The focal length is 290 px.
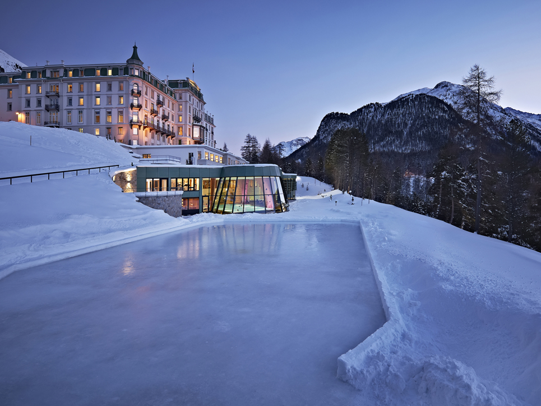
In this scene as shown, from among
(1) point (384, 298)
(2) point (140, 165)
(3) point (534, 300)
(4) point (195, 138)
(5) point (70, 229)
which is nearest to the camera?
(3) point (534, 300)

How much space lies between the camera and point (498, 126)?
58.3ft

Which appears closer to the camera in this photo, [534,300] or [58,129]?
[534,300]

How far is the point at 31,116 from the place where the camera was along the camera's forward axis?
156 ft

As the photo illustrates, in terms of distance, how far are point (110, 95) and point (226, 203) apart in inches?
1124

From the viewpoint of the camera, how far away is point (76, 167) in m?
25.8

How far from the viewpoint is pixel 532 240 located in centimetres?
2582

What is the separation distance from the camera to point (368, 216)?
23576 millimetres

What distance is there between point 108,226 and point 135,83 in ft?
114

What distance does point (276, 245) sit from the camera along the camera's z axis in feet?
50.4

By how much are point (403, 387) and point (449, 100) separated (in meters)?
20.5

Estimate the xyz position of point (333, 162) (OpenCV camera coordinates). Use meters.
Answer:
(15.23, -9.35, 66.98)

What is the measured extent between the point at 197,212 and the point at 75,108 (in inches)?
1154

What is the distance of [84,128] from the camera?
46.3 metres

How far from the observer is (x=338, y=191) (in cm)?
5642

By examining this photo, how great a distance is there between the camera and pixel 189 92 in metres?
55.0

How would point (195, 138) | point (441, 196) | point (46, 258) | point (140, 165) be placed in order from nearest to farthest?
point (46, 258) → point (140, 165) → point (441, 196) → point (195, 138)

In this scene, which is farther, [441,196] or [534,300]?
[441,196]

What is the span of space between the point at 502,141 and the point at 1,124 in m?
45.0

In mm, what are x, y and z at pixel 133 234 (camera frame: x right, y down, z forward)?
(-7579, 1811, 17269)

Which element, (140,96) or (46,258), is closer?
(46,258)

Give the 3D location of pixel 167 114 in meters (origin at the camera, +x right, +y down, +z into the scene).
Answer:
(-17.04, -14.87, 51.65)

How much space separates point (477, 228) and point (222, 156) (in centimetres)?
3734
